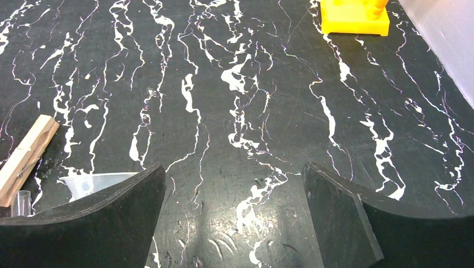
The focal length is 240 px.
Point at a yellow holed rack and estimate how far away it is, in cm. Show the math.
Location: (351, 16)
Endpoints: (322, 18), (388, 18)
Size in pixels = 388 − 322 = 66 px
Real size ≈ 7.7 cm
Distance = focal length × real size / size in pixels = 240 × 7.7 / 66 = 28.0 cm
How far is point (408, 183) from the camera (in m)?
0.214
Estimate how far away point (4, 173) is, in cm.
21.2
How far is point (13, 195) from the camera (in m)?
0.215
